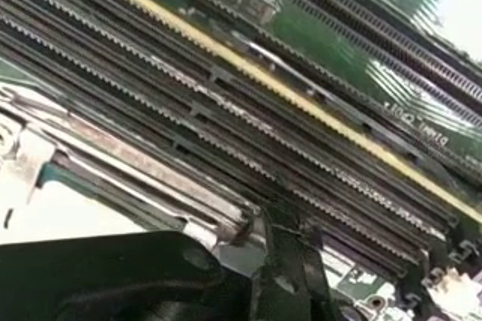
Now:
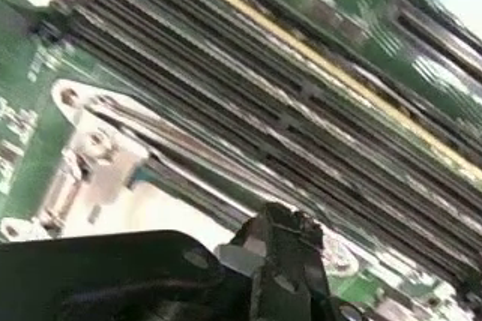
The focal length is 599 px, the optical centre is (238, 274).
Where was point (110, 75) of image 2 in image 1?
[8, 66]
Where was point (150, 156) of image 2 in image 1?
[58, 153]
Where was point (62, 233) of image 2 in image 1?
out of view
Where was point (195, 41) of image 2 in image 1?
[92, 25]
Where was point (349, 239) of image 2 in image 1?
hidden
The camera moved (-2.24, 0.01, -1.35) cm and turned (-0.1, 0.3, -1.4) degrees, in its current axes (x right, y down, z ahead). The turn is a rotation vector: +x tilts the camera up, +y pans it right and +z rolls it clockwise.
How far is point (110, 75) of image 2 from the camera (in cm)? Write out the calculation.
Match in image 1: (8, 66)
Lens distortion: small
With the camera's turn undone = (8, 66) rotated by (0.1, -0.3, 1.4) degrees = (9, 59)
Parallax in x = 9 - 110 = -101 px
Pixels from centre = 9 - 238 = -229 px
Depth = (focal length * move right - pixels from centre * move ahead) / parallax = (599 * (-2.24) - (-229) * (-1.35)) / (-101) = (-1341.76 - 309.15) / (-101) = -1650.91 / (-101) = 16.3 cm
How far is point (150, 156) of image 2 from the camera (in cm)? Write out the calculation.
Match in image 1: (58, 153)
Lens distortion: small
With the camera's turn undone = (58, 153) rotated by (0.1, -0.3, 1.4) degrees = (58, 147)
Parallax in x = 58 - 150 = -92 px
Pixels from centre = 58 - 238 = -180 px
Depth = (focal length * move right - pixels from centre * move ahead) / parallax = (599 * (-2.24) - (-180) * (-1.35)) / (-92) = (-1341.76 - 243) / (-92) = -1584.76 / (-92) = 17.2 cm
